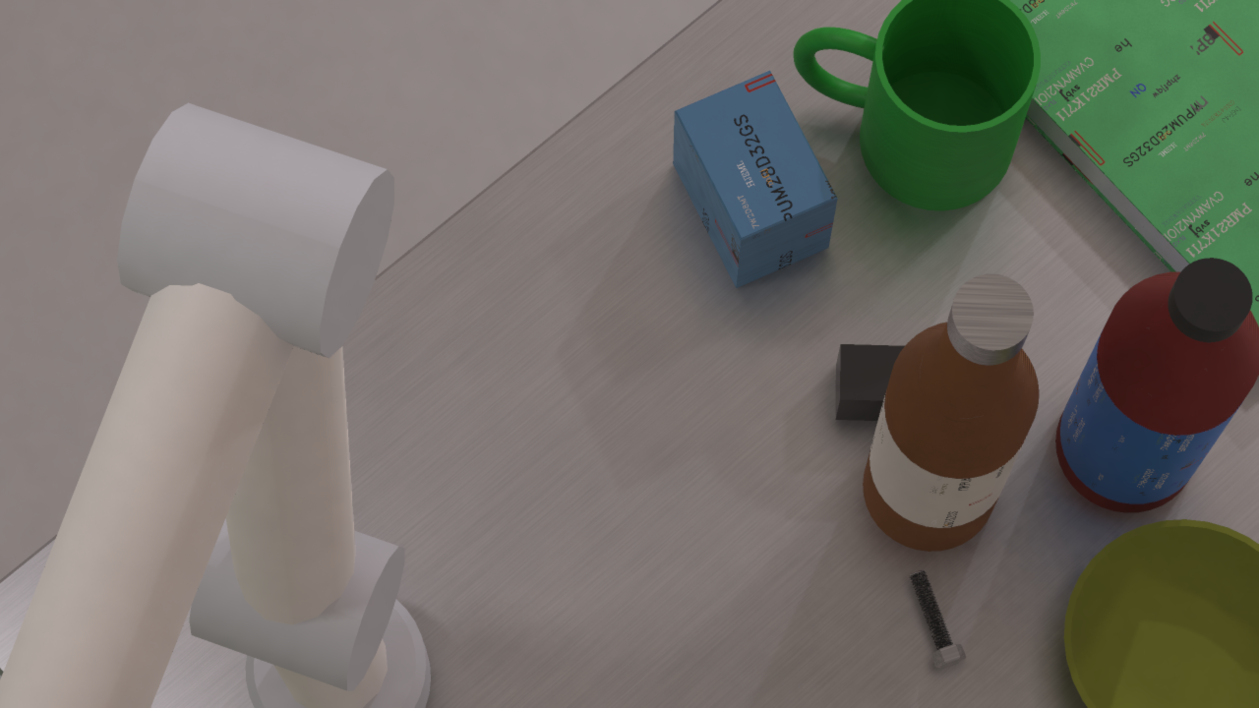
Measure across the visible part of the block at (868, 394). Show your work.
Real size ≈ 3.5 cm
Endpoints: (868, 420), (870, 346)
Apparent size = √((870 - 868)² + (420 - 346)²) = 74 px
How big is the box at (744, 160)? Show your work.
Real size ≈ 8.8 cm
Endpoints: (712, 95), (795, 261)
Apparent size = √((795 - 712)² + (261 - 95)²) = 186 px
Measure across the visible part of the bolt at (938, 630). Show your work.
Real size ≈ 4.5 cm
Endpoints: (915, 572), (952, 665)
Apparent size = √((952 - 915)² + (665 - 572)²) = 100 px
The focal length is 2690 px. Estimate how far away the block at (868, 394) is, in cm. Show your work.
Depth = focal length × real size / apparent size = 2690 × 3.5 / 74 = 127.2 cm
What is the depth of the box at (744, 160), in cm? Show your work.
Depth = focal length × real size / apparent size = 2690 × 8.8 / 186 = 127.3 cm
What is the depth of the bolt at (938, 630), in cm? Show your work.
Depth = focal length × real size / apparent size = 2690 × 4.5 / 100 = 121.0 cm
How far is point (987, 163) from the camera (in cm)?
121.1
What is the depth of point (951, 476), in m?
1.089
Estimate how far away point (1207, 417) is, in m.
1.076
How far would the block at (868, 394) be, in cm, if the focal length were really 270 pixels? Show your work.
Depth = focal length × real size / apparent size = 270 × 3.5 / 74 = 12.8 cm
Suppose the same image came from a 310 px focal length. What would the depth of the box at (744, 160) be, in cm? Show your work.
Depth = focal length × real size / apparent size = 310 × 8.8 / 186 = 14.7 cm
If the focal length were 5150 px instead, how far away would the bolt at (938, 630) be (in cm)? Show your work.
Depth = focal length × real size / apparent size = 5150 × 4.5 / 100 = 231.8 cm
